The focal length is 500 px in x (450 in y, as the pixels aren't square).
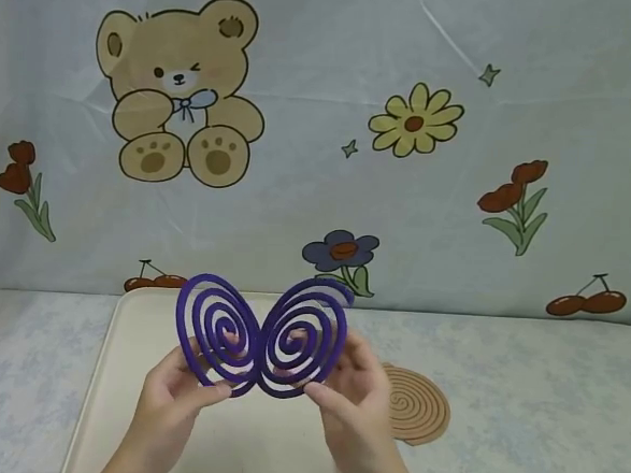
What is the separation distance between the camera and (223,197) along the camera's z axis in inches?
24.83

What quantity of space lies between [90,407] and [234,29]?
485 mm

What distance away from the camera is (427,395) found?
649 millimetres

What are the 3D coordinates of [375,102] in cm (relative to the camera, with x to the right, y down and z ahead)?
(5.7, -14.8, 55.7)

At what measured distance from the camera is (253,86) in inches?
21.86

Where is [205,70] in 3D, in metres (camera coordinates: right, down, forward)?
(-0.111, -0.185, 0.522)

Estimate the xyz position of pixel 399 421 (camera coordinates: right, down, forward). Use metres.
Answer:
(0.101, 0.245, 0.608)

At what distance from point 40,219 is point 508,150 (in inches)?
22.20

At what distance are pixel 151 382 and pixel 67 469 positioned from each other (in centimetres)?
23.1

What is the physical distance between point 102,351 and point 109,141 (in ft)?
0.994

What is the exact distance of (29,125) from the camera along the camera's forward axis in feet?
1.882

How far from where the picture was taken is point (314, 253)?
700 millimetres

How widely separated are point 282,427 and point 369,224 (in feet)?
0.975

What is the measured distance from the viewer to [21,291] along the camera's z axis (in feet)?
2.338

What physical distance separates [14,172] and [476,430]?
0.671 m

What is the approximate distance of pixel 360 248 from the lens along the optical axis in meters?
0.693

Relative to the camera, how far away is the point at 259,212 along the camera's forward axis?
645mm

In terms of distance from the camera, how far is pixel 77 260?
2.215ft
